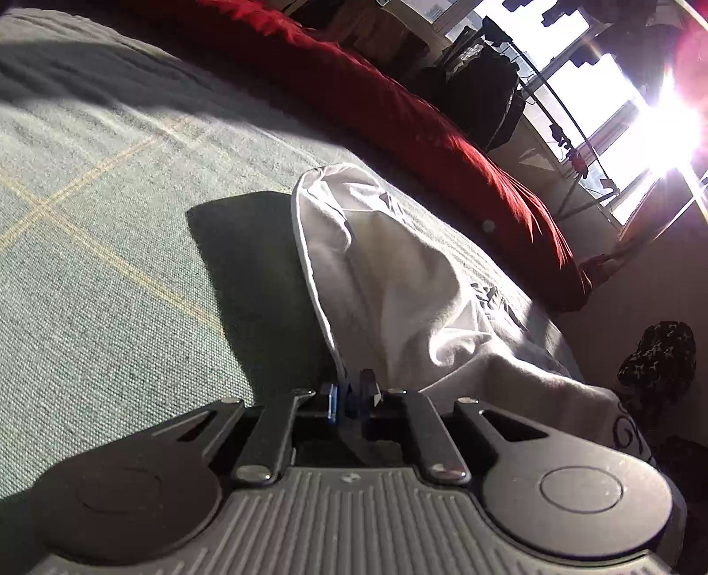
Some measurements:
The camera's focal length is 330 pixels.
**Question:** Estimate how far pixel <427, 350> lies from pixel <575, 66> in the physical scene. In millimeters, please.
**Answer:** 2916 mm

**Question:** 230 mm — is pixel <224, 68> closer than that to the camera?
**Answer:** No

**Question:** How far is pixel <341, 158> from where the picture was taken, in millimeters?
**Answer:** 390 mm

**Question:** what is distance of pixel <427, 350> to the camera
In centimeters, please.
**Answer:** 15.9 cm

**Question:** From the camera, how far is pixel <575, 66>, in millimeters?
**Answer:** 1632 mm

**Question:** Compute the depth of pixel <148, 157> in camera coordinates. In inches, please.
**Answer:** 6.8 in

